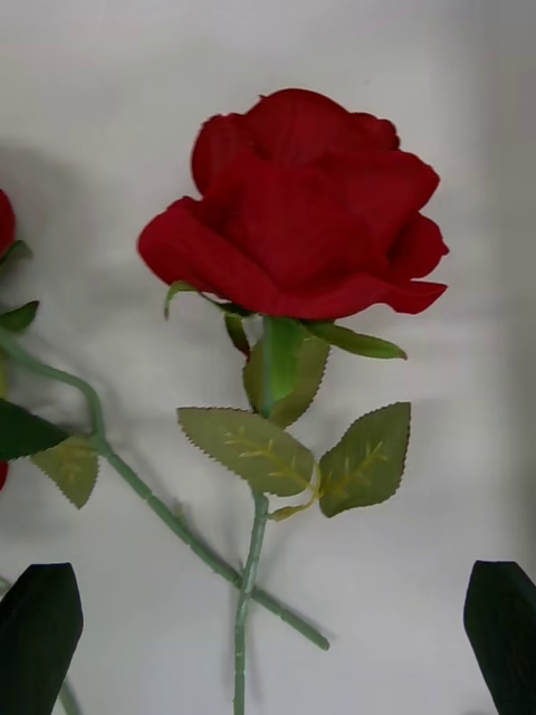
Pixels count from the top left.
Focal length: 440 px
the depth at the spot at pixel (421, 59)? 14.7 centimeters
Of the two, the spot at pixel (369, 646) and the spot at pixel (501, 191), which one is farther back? the spot at pixel (369, 646)
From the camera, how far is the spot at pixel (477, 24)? 14.2 centimeters
